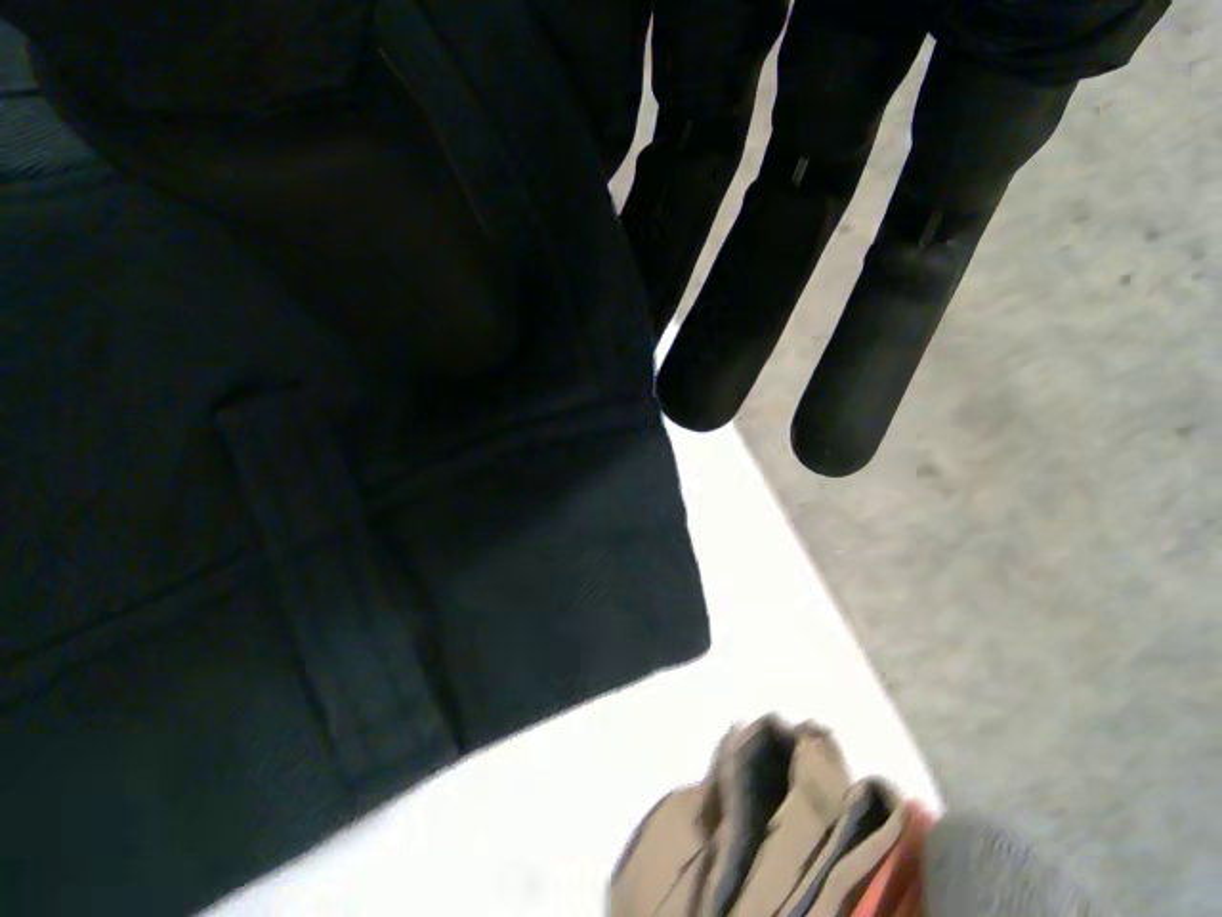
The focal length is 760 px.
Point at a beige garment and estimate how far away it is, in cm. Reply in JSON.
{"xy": [774, 835], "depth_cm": 26.0}
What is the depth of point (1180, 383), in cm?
44.9
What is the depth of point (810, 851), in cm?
26.3
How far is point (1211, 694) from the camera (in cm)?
47.0
